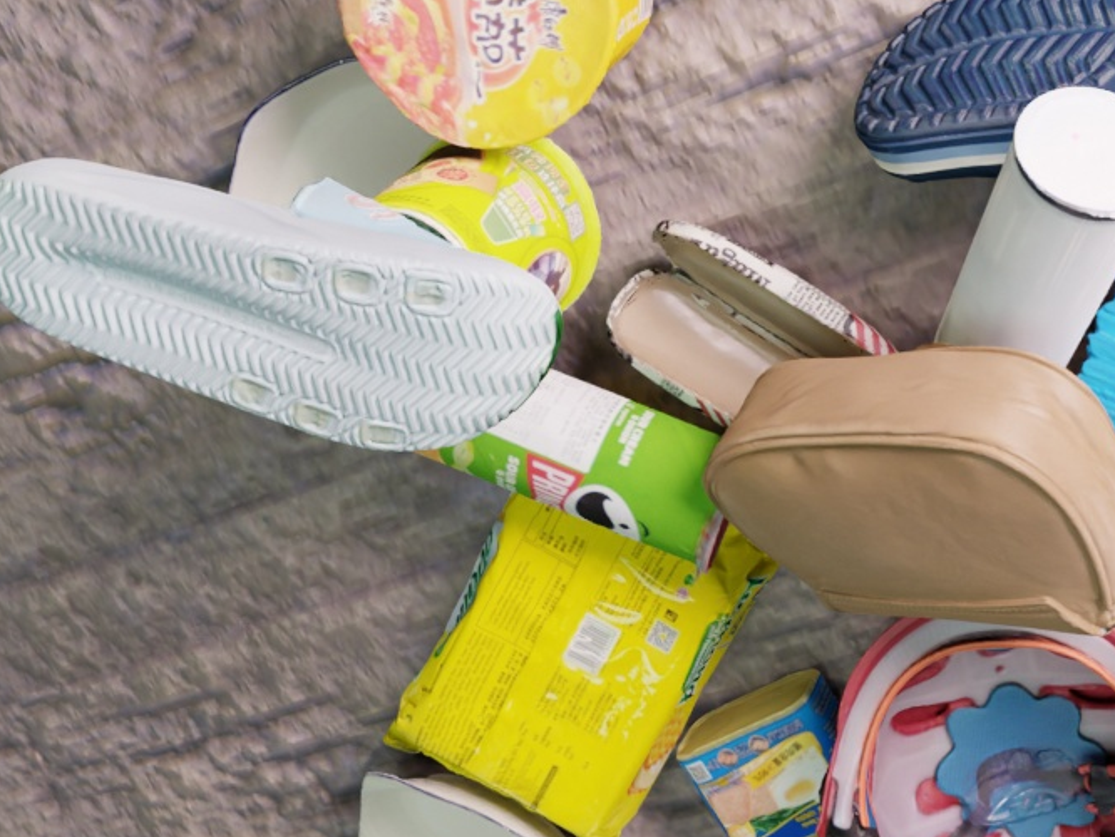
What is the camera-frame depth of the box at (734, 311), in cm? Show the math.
Edge pixels: (662, 221), (878, 355)
Actual size parallel to the image plane ~ 13.4 cm
Apparent size = sqrt((878 - 662)**2 + (355 - 221)**2) = 254 px
Focal length ~ 1540 px
Depth = focal length * actual size / apparent size = 1540 * 13.4 / 254 = 81.2 cm
